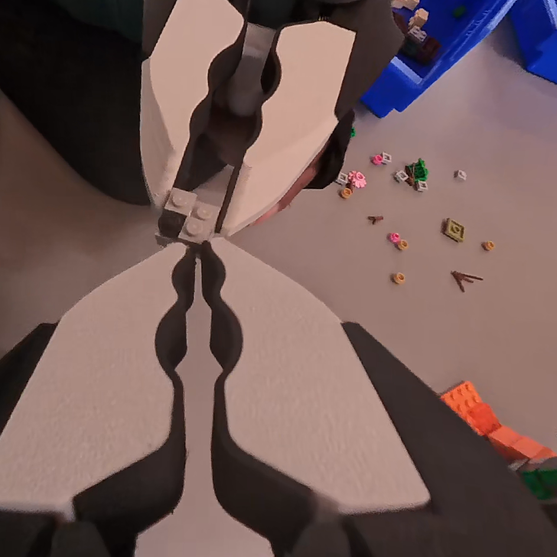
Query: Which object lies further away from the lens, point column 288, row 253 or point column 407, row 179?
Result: Point column 407, row 179.
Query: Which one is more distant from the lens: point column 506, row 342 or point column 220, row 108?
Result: Point column 506, row 342.
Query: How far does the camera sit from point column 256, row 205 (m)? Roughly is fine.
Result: About 0.15 m.
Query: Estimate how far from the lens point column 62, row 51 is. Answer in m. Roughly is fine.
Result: About 0.29 m.
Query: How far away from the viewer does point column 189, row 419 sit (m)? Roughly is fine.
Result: About 0.25 m.
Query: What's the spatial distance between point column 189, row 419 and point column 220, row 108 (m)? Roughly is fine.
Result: About 0.16 m.
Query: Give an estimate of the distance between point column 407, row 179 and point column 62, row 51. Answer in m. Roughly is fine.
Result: About 0.28 m.
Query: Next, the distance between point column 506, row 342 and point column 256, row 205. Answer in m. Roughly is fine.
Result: About 0.30 m.
